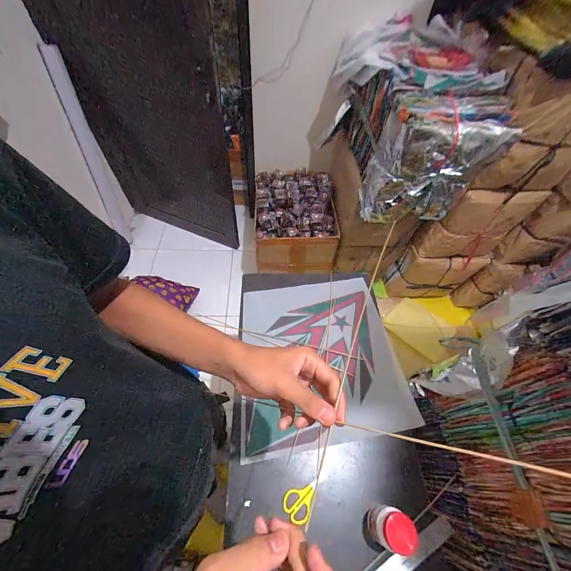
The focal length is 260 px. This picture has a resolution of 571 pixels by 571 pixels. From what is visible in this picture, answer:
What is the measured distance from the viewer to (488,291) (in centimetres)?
155.4

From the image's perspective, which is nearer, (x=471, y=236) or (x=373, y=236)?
(x=471, y=236)

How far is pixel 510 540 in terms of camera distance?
459 mm

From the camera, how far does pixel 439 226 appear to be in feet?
3.945

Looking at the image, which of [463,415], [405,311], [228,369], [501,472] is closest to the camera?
[228,369]

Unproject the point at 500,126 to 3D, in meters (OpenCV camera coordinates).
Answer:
(0.656, -0.486, 0.804)

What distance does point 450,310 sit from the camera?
1752 mm

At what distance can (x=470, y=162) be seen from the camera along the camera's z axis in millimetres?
868

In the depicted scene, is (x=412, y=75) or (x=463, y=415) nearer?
(x=463, y=415)

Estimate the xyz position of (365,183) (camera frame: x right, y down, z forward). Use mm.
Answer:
(330, -424, 1089)

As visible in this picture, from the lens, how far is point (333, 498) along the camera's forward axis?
0.518 metres

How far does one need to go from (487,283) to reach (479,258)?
22.2 cm

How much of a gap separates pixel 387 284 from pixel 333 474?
130.7 cm

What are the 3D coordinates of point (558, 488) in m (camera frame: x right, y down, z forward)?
(0.403, 0.299, 0.388)

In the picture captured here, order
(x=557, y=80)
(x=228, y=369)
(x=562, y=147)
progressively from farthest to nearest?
(x=562, y=147) > (x=557, y=80) > (x=228, y=369)

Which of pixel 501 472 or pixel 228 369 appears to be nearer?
pixel 228 369

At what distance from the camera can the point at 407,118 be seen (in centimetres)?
78.6

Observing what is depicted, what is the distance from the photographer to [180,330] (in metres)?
0.346

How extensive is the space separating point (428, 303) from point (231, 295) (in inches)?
54.38

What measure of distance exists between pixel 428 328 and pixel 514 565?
116.6 cm

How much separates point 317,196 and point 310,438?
1229 mm

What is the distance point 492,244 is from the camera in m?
1.340

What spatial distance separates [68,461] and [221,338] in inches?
6.69
